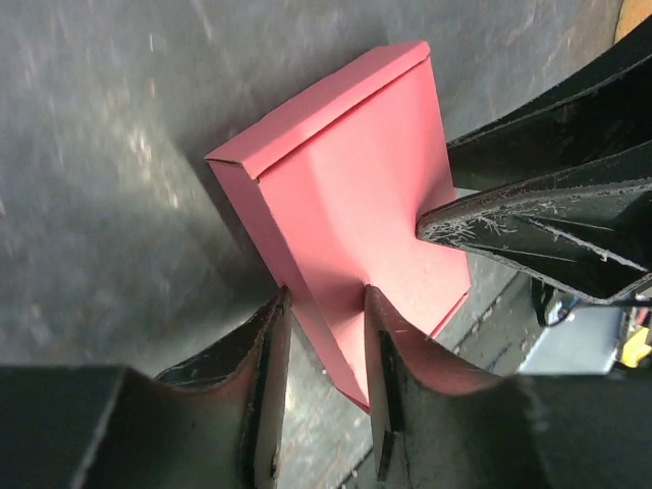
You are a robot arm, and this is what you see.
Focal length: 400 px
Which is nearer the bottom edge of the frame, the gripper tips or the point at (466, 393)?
the point at (466, 393)
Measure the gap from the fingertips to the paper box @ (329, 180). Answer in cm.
4.8 centimetres
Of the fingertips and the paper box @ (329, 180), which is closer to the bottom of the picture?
the fingertips
